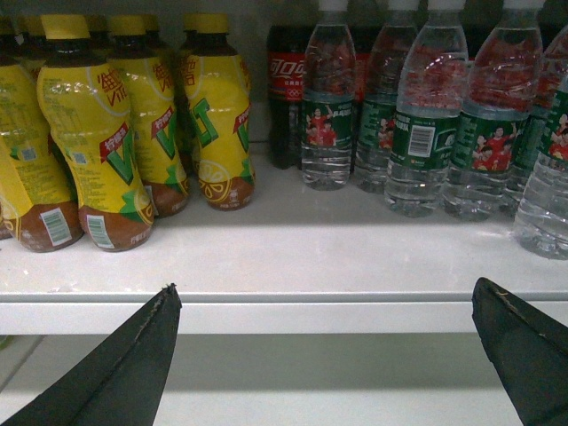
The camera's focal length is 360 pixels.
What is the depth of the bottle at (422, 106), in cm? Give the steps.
Physical span ≈ 6.0 cm
Edge pixels: (397, 102), (459, 112)
Span in the image = √((459 - 397)² + (112 - 102)²) = 63 px
Distance from the camera = focal length × physical span / span in the image = 360 × 6.0 / 63 = 34.3 cm
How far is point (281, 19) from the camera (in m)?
0.490
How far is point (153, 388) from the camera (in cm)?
8.4
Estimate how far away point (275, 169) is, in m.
0.523
